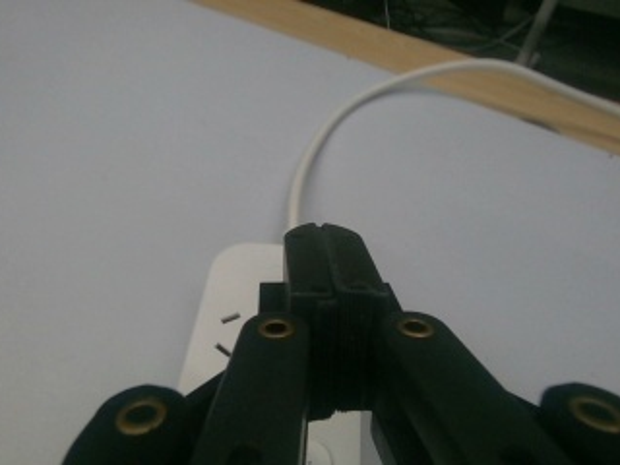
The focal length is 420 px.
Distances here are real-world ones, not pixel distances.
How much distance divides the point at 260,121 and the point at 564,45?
1.816 m

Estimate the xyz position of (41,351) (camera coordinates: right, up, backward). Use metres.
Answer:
(-0.126, -0.056, -0.185)

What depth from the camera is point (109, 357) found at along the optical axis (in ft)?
0.612

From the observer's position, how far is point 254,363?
6.3cm

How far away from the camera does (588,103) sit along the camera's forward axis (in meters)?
0.322

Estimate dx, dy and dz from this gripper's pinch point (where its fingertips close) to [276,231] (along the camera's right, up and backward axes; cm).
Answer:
(-1.8, 0.7, -12.6)

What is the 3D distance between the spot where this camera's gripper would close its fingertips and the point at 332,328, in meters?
0.036

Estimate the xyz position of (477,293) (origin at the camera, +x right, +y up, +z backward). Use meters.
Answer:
(0.085, -0.031, -0.224)

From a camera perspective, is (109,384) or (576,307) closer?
(109,384)

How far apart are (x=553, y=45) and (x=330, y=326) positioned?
6.488 feet

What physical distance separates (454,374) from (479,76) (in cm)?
34.7

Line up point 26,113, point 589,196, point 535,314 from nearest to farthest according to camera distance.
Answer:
1. point 535,314
2. point 589,196
3. point 26,113

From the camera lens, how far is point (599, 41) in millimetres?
1647

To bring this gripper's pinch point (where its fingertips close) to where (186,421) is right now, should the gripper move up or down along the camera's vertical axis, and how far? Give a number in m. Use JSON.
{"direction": "down", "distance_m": 0.019}

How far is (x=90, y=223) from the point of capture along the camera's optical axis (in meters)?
0.233

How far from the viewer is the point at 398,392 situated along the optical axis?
0.215 ft

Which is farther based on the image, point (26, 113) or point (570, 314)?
point (26, 113)

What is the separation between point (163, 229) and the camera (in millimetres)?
234

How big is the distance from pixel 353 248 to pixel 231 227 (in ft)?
0.497

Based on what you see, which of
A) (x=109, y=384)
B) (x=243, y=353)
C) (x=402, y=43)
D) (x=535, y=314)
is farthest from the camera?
(x=402, y=43)

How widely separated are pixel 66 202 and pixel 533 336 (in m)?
0.265

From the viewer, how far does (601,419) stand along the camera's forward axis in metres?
0.058

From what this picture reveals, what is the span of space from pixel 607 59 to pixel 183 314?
196.3cm

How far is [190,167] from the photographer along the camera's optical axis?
0.875 feet

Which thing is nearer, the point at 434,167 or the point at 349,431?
the point at 349,431

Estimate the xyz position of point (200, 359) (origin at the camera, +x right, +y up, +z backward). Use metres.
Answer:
(-0.043, -0.050, -0.162)

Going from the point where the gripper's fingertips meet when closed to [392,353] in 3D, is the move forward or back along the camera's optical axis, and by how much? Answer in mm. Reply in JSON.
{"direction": "back", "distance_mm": 45}
